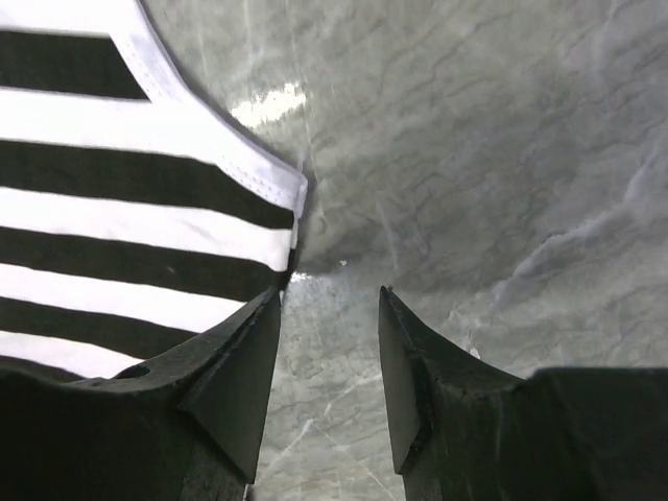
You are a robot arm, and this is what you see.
The additional distance from the camera to point (323,416), beyond point (89,17), is 5.9 cm.
Comparing how far point (496,24) and point (648,290) are from the camera, the farther is point (648,290).
The camera depth at point (125,208) is 16.1 cm.
